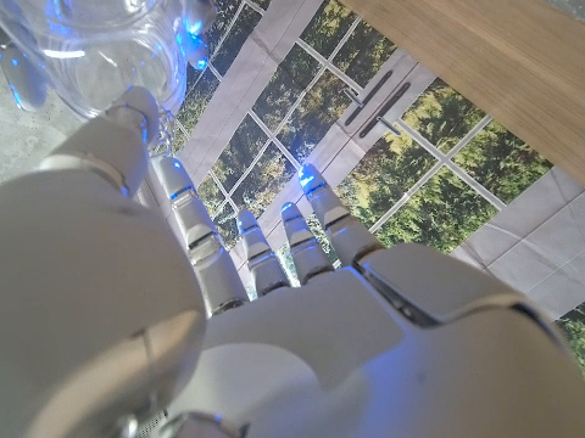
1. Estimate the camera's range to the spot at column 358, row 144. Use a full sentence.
Seen from the camera, the spot at column 358, row 144 lies at a depth of 591 mm.
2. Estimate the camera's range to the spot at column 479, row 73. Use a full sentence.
Seen from the camera, the spot at column 479, row 73 lies at a depth of 424 mm.
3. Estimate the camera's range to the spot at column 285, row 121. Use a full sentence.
Seen from the camera, the spot at column 285, row 121 lies at a depth of 684 mm.
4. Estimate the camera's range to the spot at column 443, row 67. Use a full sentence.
Seen from the camera, the spot at column 443, row 67 lies at a depth of 495 mm.
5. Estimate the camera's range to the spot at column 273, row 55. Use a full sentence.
Seen from the camera, the spot at column 273, row 55 lies at a depth of 724 mm.
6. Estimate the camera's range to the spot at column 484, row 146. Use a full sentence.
Seen from the camera, the spot at column 484, row 146 lies at a depth of 496 mm.
